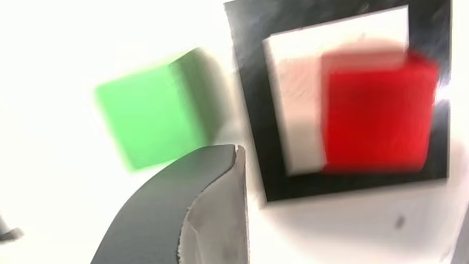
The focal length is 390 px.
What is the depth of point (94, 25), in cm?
18.7
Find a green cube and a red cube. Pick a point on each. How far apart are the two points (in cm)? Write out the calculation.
Green cube: pixel (161, 111), depth ≈ 16.1 cm
Red cube: pixel (377, 95), depth ≈ 14.7 cm
Offset across the image ≈ 8.4 cm
Depth offset = 16.1 - 14.7 = 1.4 cm
Total distance = √(offset across the image² + depth offset²) = √(8.4² + 1.4²) = 8.5 cm
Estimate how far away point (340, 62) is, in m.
0.163
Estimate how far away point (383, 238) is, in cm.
22.4
